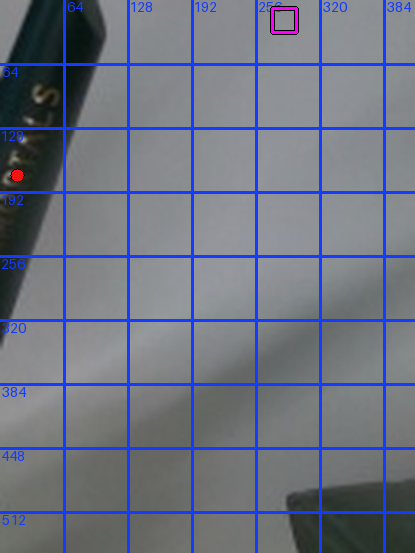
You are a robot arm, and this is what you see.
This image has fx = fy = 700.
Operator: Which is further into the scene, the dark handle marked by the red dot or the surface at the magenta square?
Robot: surface at the magenta square
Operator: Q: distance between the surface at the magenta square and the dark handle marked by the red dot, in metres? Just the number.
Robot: 0.111
